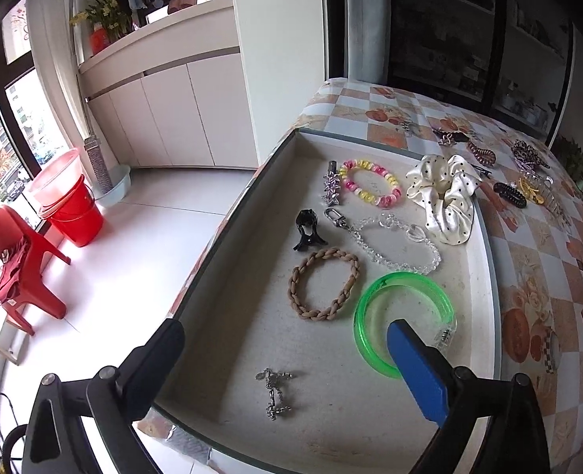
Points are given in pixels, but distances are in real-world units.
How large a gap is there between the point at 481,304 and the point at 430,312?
1.88 inches

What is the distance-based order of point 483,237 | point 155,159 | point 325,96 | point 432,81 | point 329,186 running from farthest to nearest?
point 155,159 → point 432,81 → point 325,96 → point 329,186 → point 483,237

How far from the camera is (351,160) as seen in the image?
10.55 inches

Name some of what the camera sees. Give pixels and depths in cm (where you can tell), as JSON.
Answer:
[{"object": "small silver charm", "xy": [277, 392], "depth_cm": 13.0}, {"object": "clear bead bracelet", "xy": [397, 241]}, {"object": "red bucket", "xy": [71, 210]}, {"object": "sparkly clip", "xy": [332, 184], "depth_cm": 23.8}, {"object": "shallow grey tray", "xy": [243, 225], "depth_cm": 19.5}, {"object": "red chair", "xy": [36, 284]}]

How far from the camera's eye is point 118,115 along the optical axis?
3.255 feet

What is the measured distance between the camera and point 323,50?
0.546 meters

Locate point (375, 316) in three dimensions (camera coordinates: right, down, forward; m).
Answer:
(0.060, 0.056, 0.160)

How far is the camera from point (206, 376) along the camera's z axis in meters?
0.136

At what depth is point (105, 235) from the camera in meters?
1.048

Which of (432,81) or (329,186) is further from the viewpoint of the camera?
(432,81)

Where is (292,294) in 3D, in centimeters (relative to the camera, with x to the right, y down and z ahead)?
(0.1, 4.0, 16.6)

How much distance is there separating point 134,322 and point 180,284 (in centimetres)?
24.8

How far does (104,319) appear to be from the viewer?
29.60 inches

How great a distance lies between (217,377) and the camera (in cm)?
13.6

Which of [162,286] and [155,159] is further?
[155,159]

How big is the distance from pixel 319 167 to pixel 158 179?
1.339m

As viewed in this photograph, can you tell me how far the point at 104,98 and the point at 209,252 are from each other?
4.813 feet

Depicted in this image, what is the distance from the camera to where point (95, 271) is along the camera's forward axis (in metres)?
0.900
